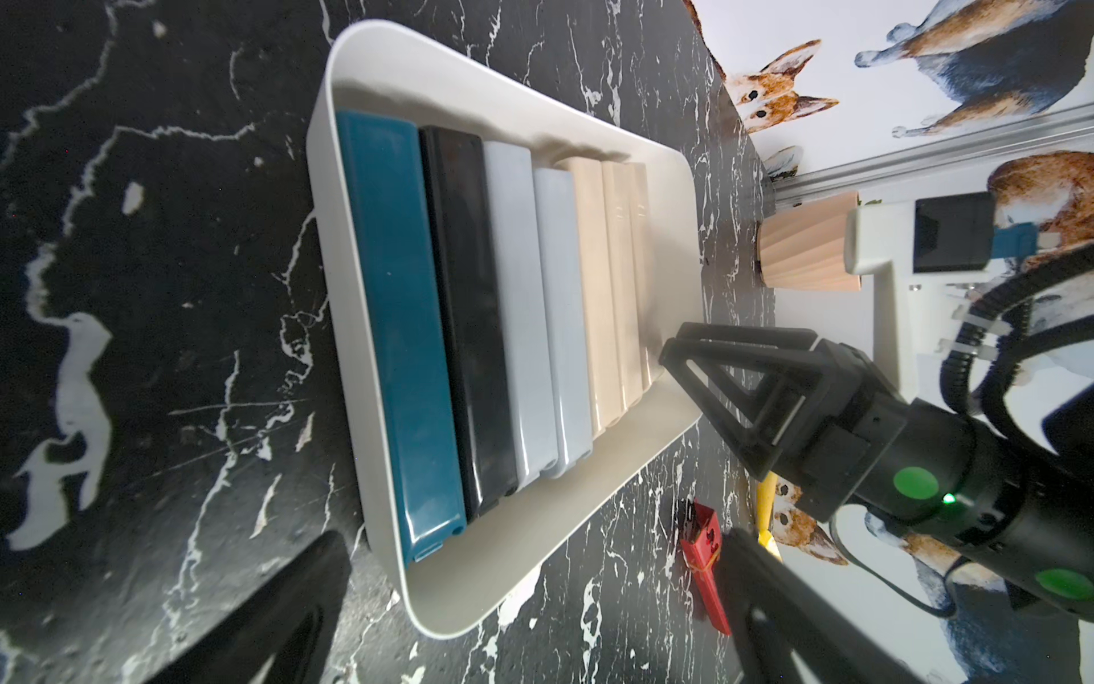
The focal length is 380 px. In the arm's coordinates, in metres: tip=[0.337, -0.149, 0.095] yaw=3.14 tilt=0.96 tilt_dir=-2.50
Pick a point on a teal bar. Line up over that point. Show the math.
Teal bar: pixel (402, 331)
Going straight down, the gripper lands at: (425, 501)
Gap right in the picture ≈ -0.011 m
Gap up in the picture ≈ 0.052 m
Picture right, in the arm's axes = (cos(yaw), sin(yaw)) = (cos(3.14), sin(3.14)) = (-1.000, 0.002)
Picture up, in the arm's axes = (-sin(yaw), cos(yaw)) = (-0.002, -1.000)
Move = gap right * picture right + gap up * picture up = -0.011 * (-1.000, 0.002) + 0.052 * (-0.002, -1.000) = (0.011, -0.052) m
New position = tip + move = (0.337, -0.149) + (0.011, -0.052) = (0.348, -0.201) m
Length of the move = sqrt(0.011^2 + (-0.052)^2) = 0.053 m
Lined up already (within 0.02 m)? 0.053 >= 0.02, so no
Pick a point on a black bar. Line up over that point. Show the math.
Black bar: pixel (468, 320)
Going straight down, the gripper lands at: (425, 501)
Gap right in the picture ≈ 0.013 m
Gap up in the picture ≈ 0.057 m
Picture right, in the arm's axes = (cos(yaw), sin(yaw)) = (cos(3.14), sin(3.14)) = (-1.000, 0.002)
Picture up, in the arm's axes = (-sin(yaw), cos(yaw)) = (-0.002, -1.000)
Move = gap right * picture right + gap up * picture up = 0.013 * (-1.000, 0.002) + 0.057 * (-0.002, -1.000) = (-0.013, -0.057) m
New position = tip + move = (0.337, -0.149) + (-0.013, -0.057) = (0.324, -0.206) m
Length of the move = sqrt((-0.013)^2 + (-0.057)^2) = 0.058 m
Lined up already (within 0.02 m)? 0.058 >= 0.02, so no
